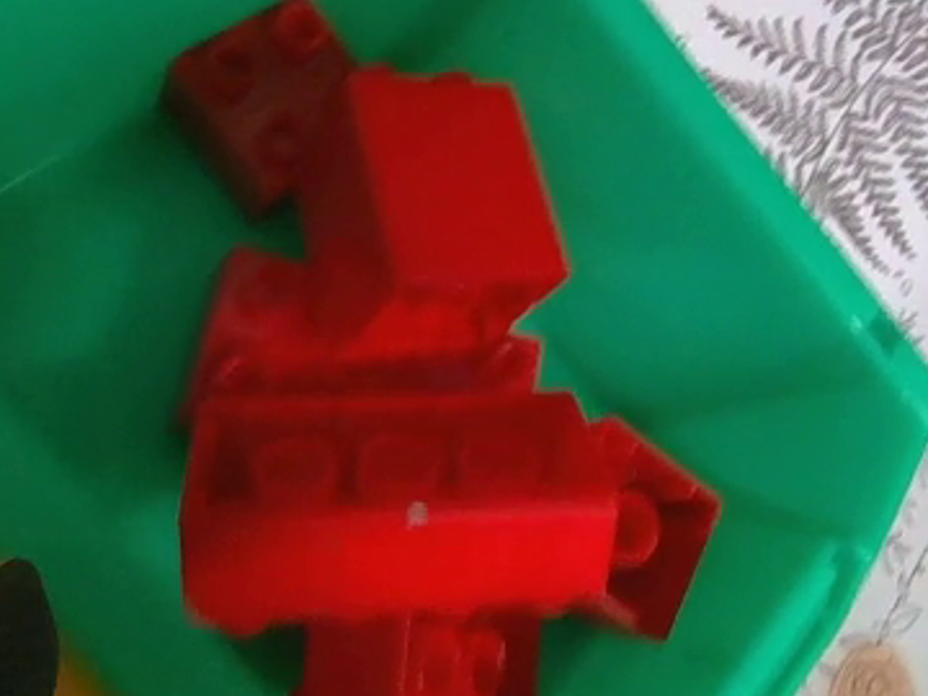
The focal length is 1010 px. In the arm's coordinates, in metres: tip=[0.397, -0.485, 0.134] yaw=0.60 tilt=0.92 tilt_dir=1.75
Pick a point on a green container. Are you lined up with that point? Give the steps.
Green container: at (19, 109)
Spot straight below the gripper: (338, 610)
Error right in the image ≈ -0.053 m
Error up in the image ≈ 0.073 m
Image right, in the arm's axes = (cos(yaw), sin(yaw)) = (cos(0.60), sin(0.60)) = (0.825, 0.565)
Image up, in the arm's axes = (-sin(yaw), cos(yaw)) = (-0.565, 0.825)
Move = error right * image right + error up * image up = -0.053 * (0.825, 0.565) + 0.073 * (-0.565, 0.825) = (-0.085, 0.030) m
Goal = tip + move = (0.397, -0.485) + (-0.085, 0.030) = (0.312, -0.455) m
Length of the move = sqrt((-0.085)^2 + 0.030^2) = 0.090 m
Lined up (within 0.02 m)? 0.090 >= 0.02, so no
